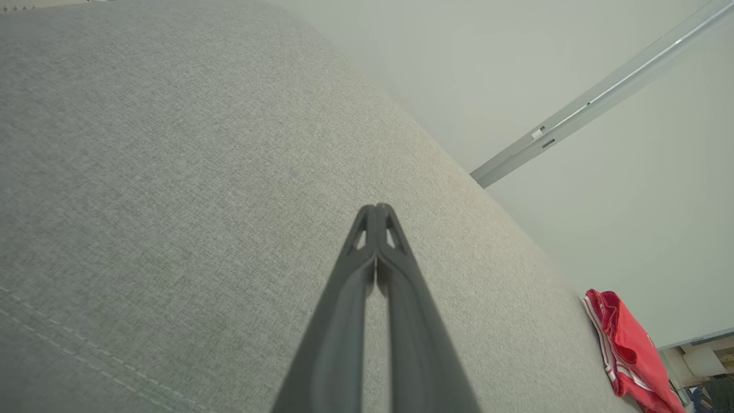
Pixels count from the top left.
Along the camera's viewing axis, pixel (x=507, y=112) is 72.9 centimetres out.
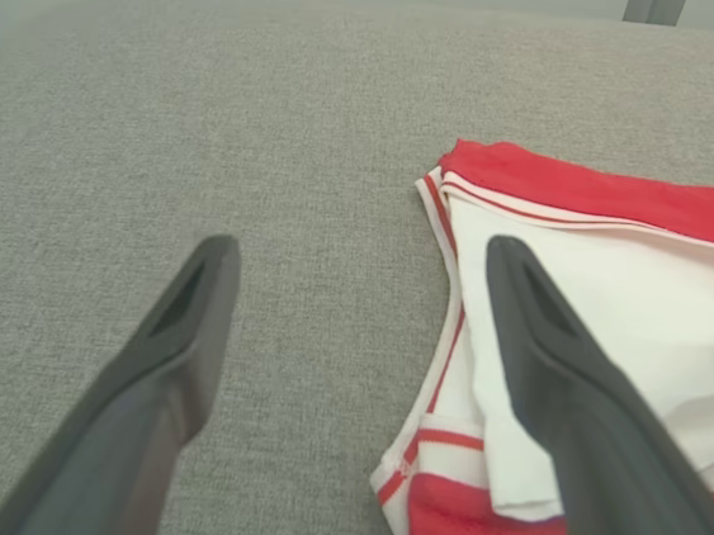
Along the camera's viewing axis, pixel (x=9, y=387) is 20.4 centimetres out.
